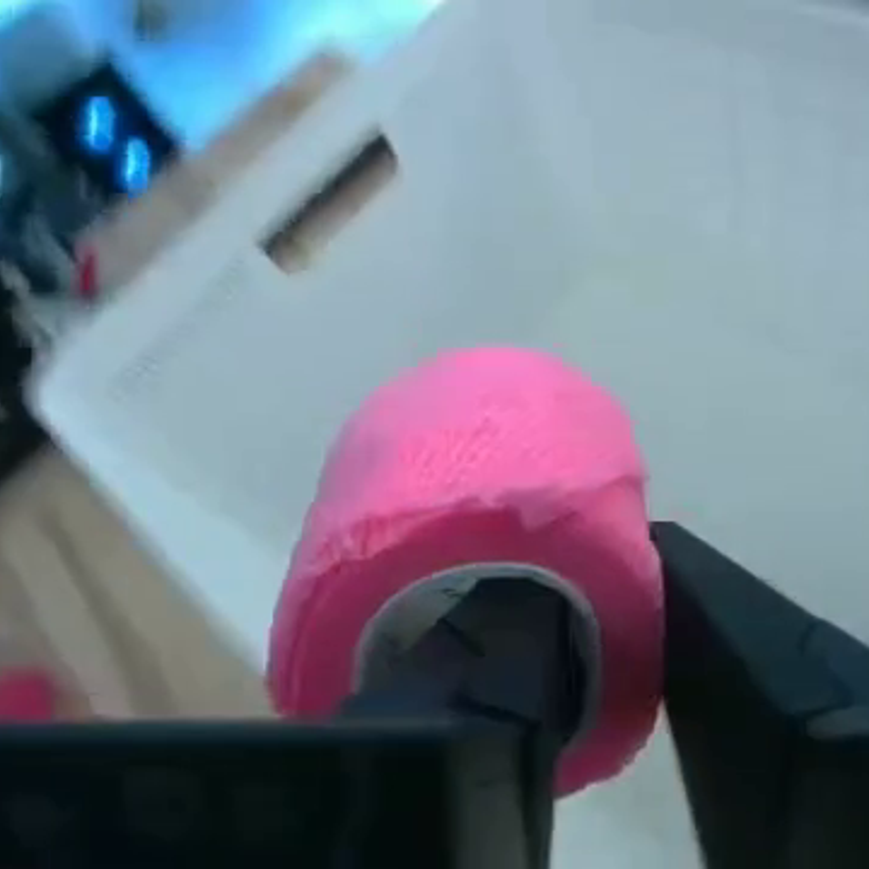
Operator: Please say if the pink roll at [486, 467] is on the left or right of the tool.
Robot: left
